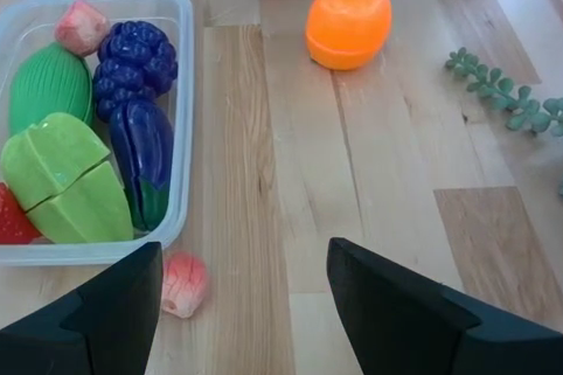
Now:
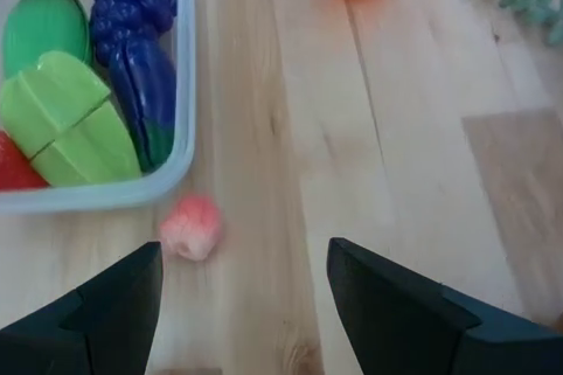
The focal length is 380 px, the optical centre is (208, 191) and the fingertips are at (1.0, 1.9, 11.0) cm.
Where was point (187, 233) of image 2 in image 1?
[175, 292]
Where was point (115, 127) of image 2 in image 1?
[111, 186]
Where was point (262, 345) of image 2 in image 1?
out of view
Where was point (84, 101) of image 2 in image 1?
[84, 160]
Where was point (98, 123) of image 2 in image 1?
[96, 181]
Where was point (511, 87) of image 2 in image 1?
[478, 164]
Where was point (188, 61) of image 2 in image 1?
[185, 120]
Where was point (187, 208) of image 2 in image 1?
[176, 267]
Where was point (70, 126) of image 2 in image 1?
[69, 183]
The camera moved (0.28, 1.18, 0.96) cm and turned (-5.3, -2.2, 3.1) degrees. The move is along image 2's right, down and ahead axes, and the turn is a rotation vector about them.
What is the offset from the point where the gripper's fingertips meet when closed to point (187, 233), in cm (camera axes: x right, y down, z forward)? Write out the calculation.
In image 1: (175, 292)
Lens distortion: small
Without the rotation = (175, 292) rotated by (5.3, 2.2, -3.1) degrees = (195, 256)
Parallax in y = 256 - 233 = 23 px
Pixels from centre = 256 - 191 = 65 px
Depth = (focal length * move down - pixels from centre * move ahead) / parallax = (380 * 1.18 - 65 * 0.96) / 23 = (448.4 - 62.4) / 23 = 386 / 23 = 16.8 cm
Right of the camera = (x - centre x) * depth / focal length = (187 - 208) * 16.8 / 380 = -0.9 cm
Down from the camera = (y - centre y) * depth / focal length = (233 - 191) * 16.8 / 380 = 1.9 cm
From the fingertips = (right, down, depth) - fingertips = (-0.9, 1.9, 16.8) - (1.0, 1.9, 11.0) = (-1.9, 0.0, 5.8) cm
If I closed now, would that point be between the fingertips? no
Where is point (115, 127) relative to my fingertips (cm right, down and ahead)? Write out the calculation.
In image 1: (111, 186)
Lens distortion: small
Without the rotation = (111, 186) rotated by (5.3, 2.2, -3.1) degrees = (125, 156)
Parallax in y = 156 - 127 = 29 px
Pixels from centre = 156 - 191 = -35 px
Depth = (focal length * move down - pixels from centre * move ahead) / parallax = (380 * 1.18 - (-35) * 0.96) / 29 = (448.4 - (-33.6)) / 29 = 482 / 29 = 16.6 cm
Right of the camera = (x - centre x) * depth / focal length = (115 - 208) * 16.6 / 380 = -4.1 cm
Down from the camera = (y - centre y) * depth / focal length = (127 - 191) * 16.6 / 380 = -2.8 cm
From the fingertips = (right, down, depth) - fingertips = (-4.1, -2.8, 16.6) - (1.0, 1.9, 11.0) = (-5.1, -4.7, 5.6) cm
If I closed now, would that point be between the fingertips? no
